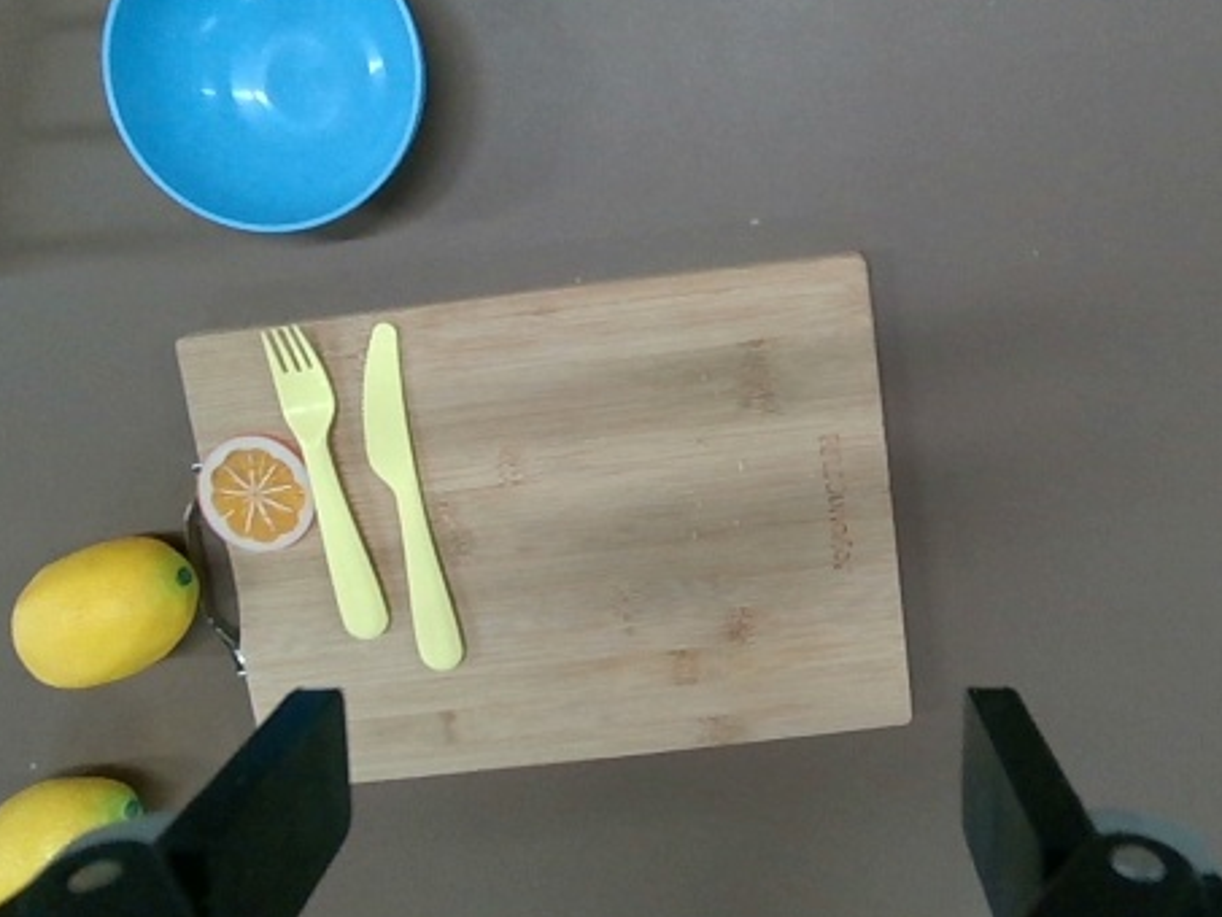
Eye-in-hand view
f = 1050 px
Can you tell how far the knife is from the camera, in cm? Leave out the unit.
Answer:
49.6
Can you tell how far the orange slice is from the camera, in cm? Leave out the unit.
Answer:
50.3
Can you tell how far the wooden cutting board is from the camera, in cm? Leave out the unit.
Answer:
50.2
Estimate the distance that separates the orange slice at 257,500 and the knife at 381,384. (in cm) Leave out the unit.
Answer:
8.5
width of the orange slice, in cm? Leave out the unit.
Answer:
5.2
need width of the wooden cutting board
(in cm) Leave out the unit.
Answer:
32.4
